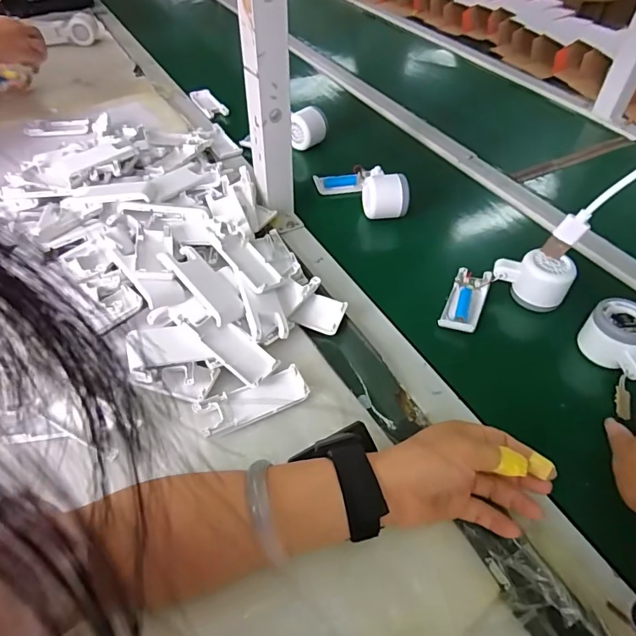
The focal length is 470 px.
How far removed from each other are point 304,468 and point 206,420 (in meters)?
0.132

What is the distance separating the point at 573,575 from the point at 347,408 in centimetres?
21.9

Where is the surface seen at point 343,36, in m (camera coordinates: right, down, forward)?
(0.090, -0.980, 1.635)

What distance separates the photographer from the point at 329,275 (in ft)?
1.902

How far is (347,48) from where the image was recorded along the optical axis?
1.668m

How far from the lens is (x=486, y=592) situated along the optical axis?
13.50 inches

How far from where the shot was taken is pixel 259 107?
1.803 feet

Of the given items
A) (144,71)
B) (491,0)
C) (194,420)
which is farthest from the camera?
(491,0)

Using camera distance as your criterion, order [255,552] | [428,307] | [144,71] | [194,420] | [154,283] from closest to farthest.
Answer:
[255,552] < [194,420] < [154,283] < [428,307] < [144,71]

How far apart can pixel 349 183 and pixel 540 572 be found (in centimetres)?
55.0

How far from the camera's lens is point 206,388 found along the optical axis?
450 mm

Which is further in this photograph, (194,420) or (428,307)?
(428,307)

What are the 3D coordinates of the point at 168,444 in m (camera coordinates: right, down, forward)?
(-0.132, 0.112, 0.415)

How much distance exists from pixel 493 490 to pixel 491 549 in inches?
1.74

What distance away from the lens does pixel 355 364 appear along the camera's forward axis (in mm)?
485

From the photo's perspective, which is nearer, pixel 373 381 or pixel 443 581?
pixel 443 581

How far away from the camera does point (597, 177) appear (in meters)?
0.787

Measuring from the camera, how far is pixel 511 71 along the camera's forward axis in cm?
103.5

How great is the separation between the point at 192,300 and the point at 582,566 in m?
0.408

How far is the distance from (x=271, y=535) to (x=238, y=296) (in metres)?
0.252

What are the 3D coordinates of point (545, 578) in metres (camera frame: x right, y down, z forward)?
(0.172, 0.196, 0.354)

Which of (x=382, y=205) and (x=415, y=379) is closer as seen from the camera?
(x=415, y=379)

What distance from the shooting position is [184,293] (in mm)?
481
